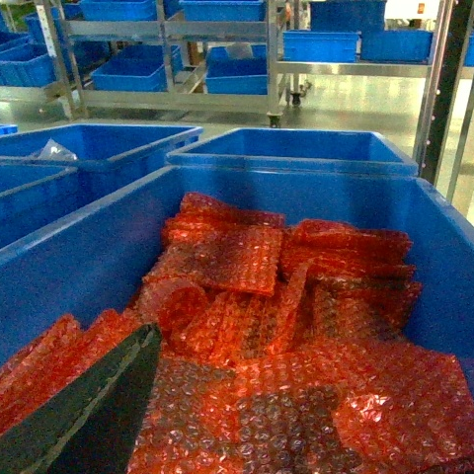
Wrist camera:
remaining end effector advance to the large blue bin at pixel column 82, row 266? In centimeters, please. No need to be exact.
21 cm

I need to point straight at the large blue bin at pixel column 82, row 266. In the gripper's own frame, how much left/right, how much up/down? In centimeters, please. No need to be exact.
18 cm left, then 12 cm down

